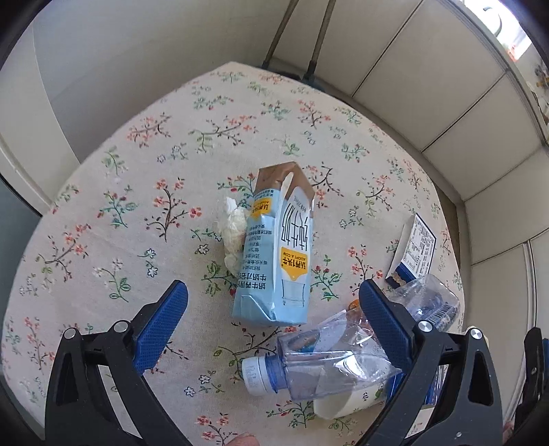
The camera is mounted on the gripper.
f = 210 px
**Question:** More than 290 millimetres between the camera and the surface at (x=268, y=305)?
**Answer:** no

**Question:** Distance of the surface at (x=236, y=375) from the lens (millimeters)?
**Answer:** about 136 millimetres

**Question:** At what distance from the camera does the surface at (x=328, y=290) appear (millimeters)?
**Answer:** about 188 millimetres

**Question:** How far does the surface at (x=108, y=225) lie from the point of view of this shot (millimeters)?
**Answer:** about 143 millimetres

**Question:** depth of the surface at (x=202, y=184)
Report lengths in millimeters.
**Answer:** about 188 millimetres

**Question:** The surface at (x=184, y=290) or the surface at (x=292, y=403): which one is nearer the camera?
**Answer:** the surface at (x=184, y=290)

